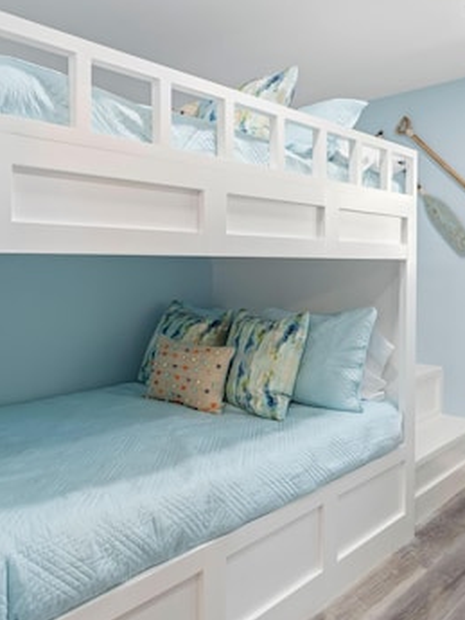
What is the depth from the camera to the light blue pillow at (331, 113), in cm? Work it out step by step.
Edge pixels: (286, 148), (367, 102)
True size across the line of sight ≈ 40.9 cm
Size in pixels = √((367 − 286)² + (148 − 102)²) = 93 px
Focal length ≈ 500 px
Depth = focal length × true size / size in pixels = 500 × 40.9 / 93 = 219.9 cm
